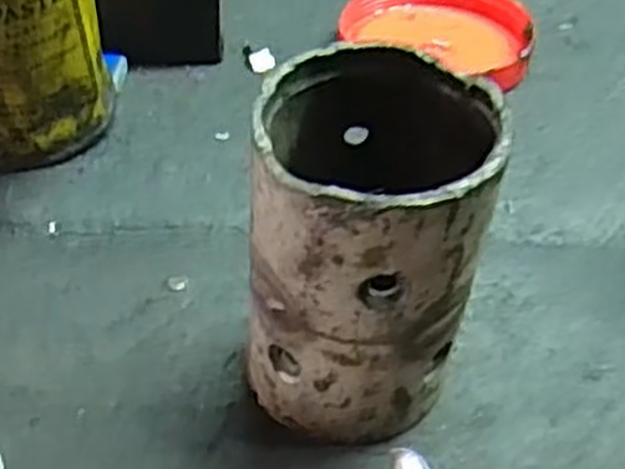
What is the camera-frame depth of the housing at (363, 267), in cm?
28.0
